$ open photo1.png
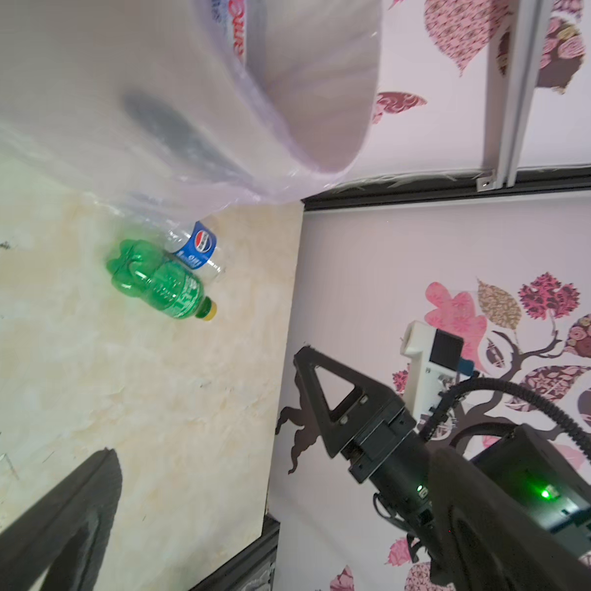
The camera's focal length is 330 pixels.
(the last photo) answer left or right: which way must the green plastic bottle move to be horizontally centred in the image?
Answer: Right
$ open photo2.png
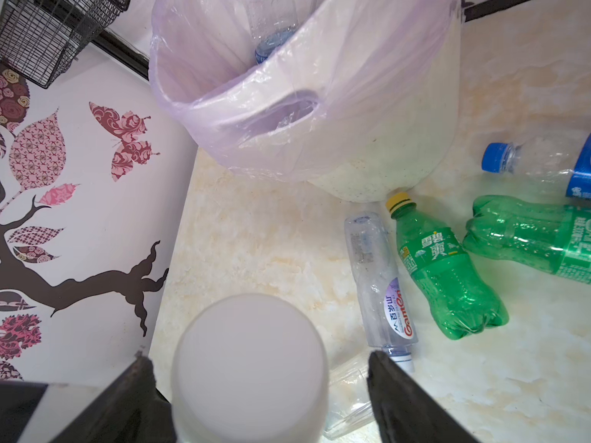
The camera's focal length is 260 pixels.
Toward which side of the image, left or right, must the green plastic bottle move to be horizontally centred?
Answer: Left
